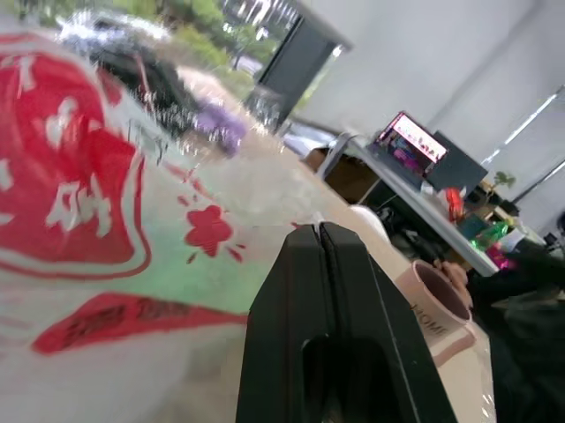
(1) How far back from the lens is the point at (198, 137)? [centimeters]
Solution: 46.9 cm.
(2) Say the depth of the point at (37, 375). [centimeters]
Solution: 10.9 cm.
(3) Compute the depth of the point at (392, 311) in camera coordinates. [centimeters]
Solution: 6.4 cm.
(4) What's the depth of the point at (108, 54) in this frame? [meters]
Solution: 0.379 m.
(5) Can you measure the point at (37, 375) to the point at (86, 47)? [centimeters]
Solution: 37.2 cm.
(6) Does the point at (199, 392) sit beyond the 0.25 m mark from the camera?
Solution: No.
